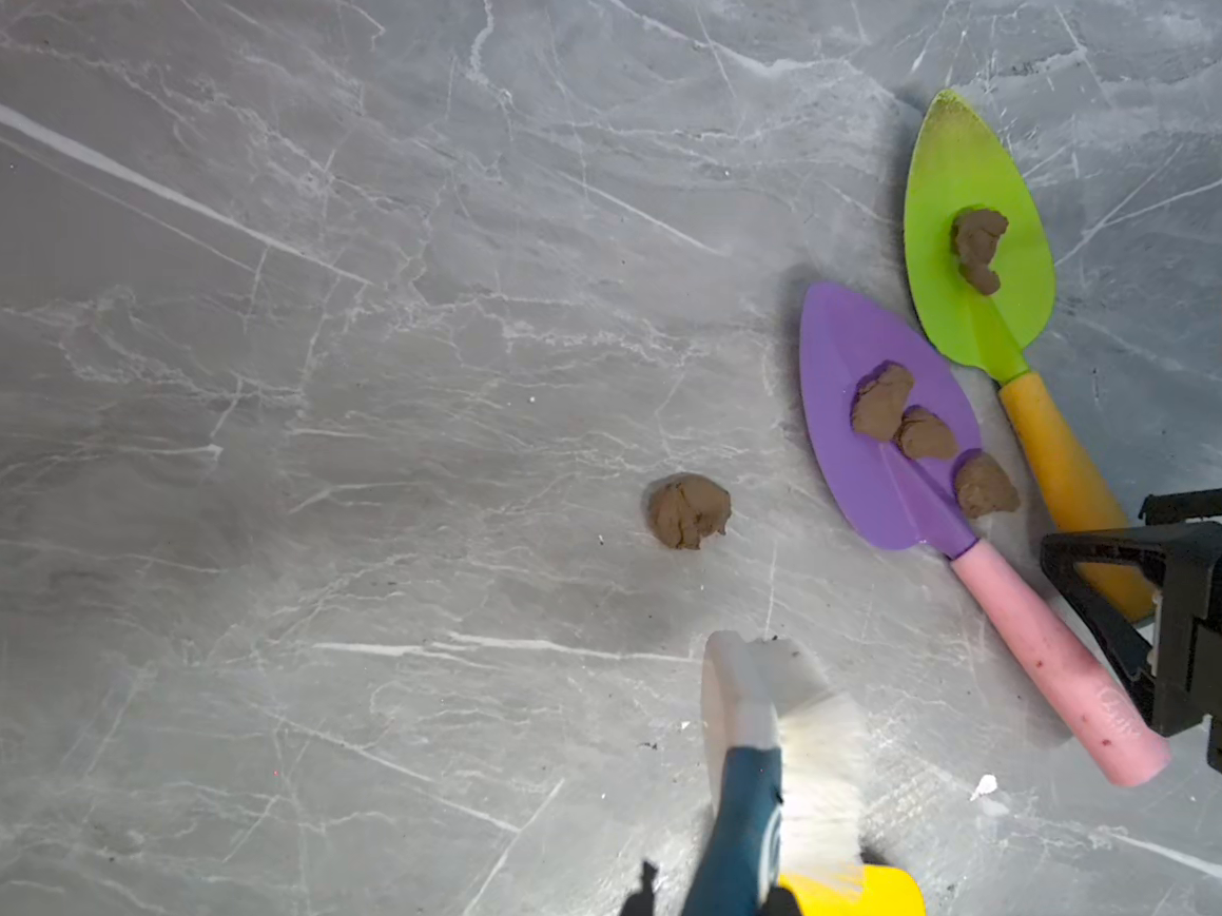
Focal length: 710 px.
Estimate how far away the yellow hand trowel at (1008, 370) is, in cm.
27.4
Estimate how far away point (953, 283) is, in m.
0.299
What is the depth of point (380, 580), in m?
0.235
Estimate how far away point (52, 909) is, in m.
0.206
